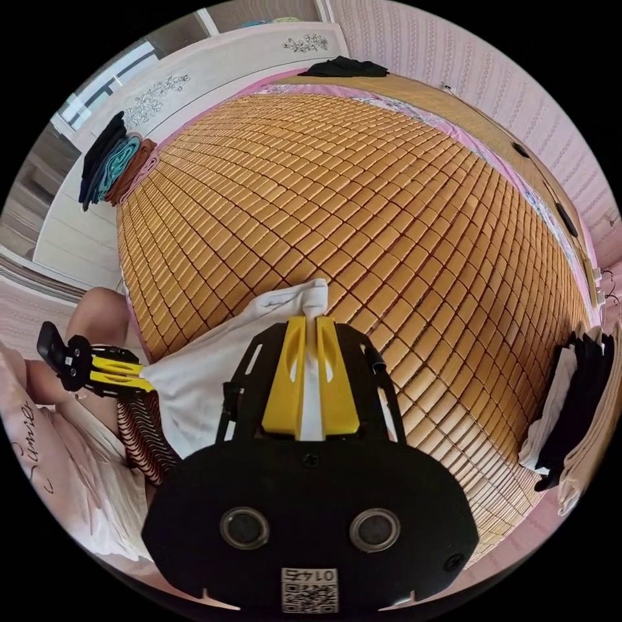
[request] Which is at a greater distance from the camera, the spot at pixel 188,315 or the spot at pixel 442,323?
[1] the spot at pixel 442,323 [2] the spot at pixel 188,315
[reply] 2
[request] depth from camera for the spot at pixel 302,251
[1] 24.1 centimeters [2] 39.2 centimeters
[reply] 1
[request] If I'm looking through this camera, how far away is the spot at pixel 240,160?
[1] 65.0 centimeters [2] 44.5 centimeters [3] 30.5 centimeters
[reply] 3
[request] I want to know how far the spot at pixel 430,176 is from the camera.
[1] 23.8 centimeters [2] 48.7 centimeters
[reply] 1
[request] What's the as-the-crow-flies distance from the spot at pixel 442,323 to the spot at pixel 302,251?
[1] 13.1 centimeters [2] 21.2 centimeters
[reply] 2
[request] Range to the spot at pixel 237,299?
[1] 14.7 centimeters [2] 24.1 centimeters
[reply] 2
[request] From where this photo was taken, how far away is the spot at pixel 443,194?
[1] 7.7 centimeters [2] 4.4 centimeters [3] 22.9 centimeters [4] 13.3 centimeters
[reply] 3
